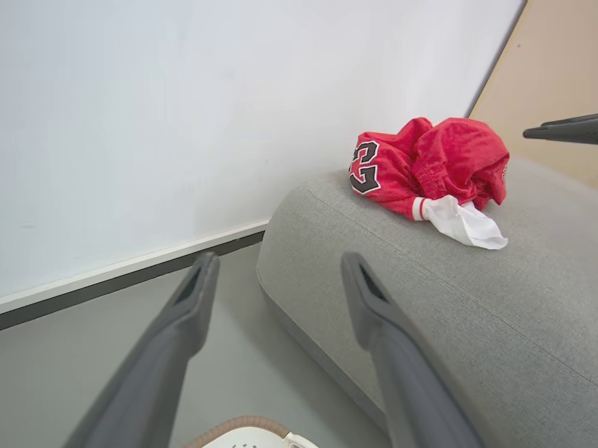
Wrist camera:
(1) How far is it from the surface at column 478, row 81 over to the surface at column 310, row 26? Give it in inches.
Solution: About 45.8 inches, straight-line.
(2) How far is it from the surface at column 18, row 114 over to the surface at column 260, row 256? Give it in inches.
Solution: About 16.9 inches, straight-line.
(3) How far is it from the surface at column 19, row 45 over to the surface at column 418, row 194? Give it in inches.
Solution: About 21.9 inches, straight-line.
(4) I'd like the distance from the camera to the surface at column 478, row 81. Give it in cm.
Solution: It's about 145.4 centimeters away.
